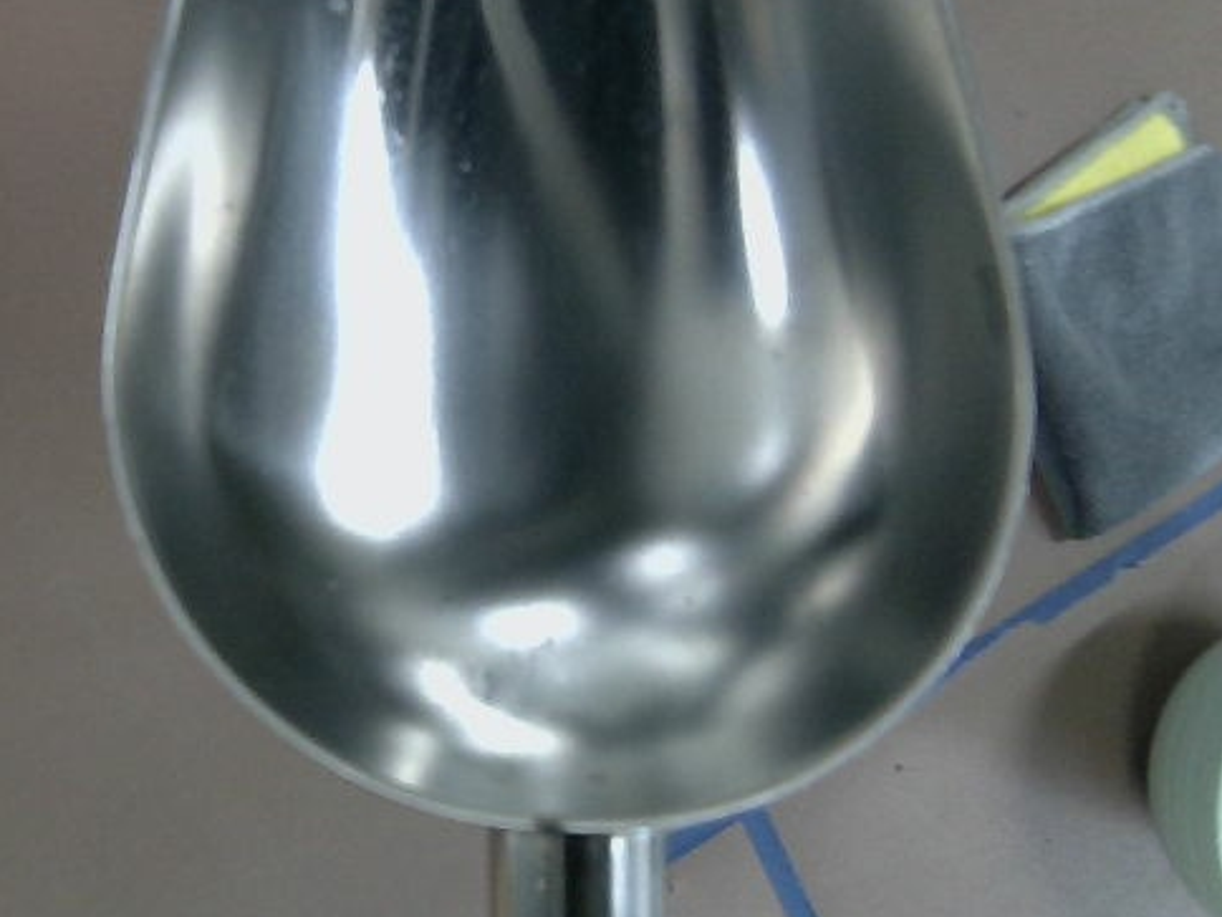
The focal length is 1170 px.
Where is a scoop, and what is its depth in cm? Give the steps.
Position in the image: (569, 400)
Opposite edges: (124, 495), (1016, 495)
Apparent size = 1016 - 124 = 892 px
Real size ≈ 10.9 cm
Distance = focal length * real size / apparent size = 1170 * 10.9 / 892 = 14.3 cm
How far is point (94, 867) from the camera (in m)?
0.34
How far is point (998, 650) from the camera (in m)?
0.43
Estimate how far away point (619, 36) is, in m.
0.15
